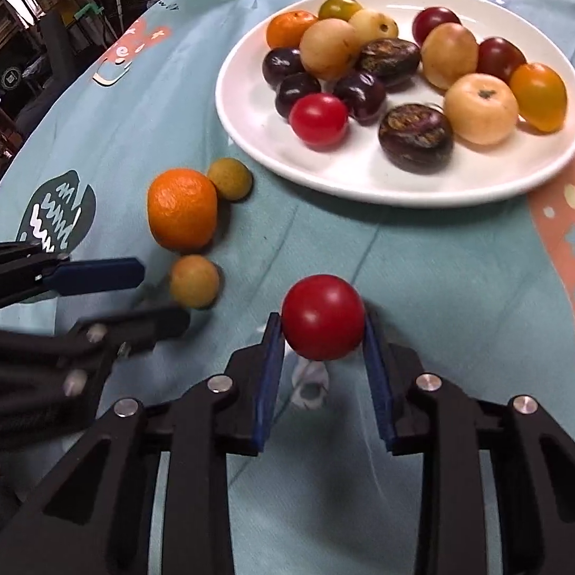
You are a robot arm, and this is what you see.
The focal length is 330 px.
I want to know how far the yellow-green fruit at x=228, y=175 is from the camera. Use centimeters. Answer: 17.6 centimeters
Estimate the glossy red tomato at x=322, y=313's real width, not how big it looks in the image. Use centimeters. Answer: 2.9 centimeters
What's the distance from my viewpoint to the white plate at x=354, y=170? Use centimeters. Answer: 17.3 centimeters
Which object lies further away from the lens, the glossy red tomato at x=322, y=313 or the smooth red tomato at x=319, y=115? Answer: The smooth red tomato
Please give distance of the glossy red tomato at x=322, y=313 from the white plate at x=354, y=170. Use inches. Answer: 3.7 inches
